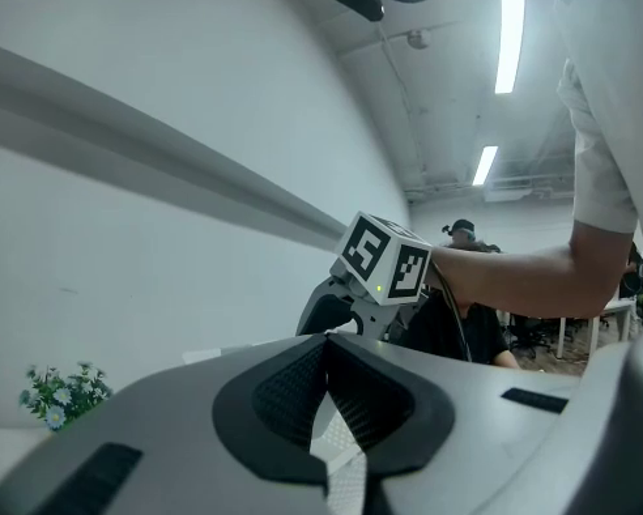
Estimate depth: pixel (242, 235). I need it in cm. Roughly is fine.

It's about 83 cm away.

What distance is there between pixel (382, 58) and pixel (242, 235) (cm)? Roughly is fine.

Roughly 249 cm in a straight line.

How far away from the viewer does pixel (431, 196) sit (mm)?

It's 4326 mm away.

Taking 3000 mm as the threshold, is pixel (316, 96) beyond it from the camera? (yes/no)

no

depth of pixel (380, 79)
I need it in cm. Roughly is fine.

Approximately 181 cm.

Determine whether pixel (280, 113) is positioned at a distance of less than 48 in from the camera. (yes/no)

yes

